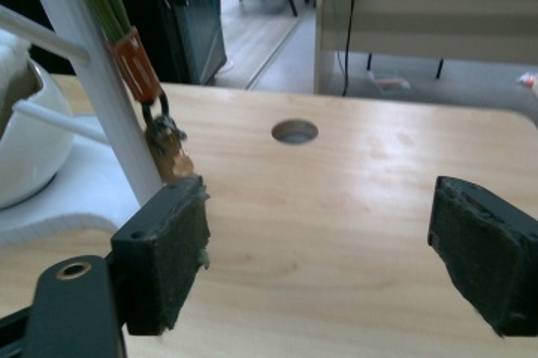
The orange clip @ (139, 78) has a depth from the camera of 17.2cm.
